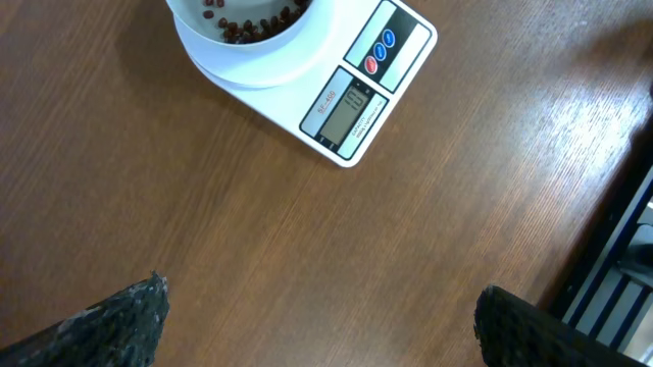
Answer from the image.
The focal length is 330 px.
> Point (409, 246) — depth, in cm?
31.3cm
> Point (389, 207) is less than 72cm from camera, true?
yes
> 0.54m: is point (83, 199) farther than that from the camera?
no
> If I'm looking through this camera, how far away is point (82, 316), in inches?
2.7in
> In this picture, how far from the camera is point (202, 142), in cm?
32.0cm
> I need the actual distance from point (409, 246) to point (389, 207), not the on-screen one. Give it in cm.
4.1cm
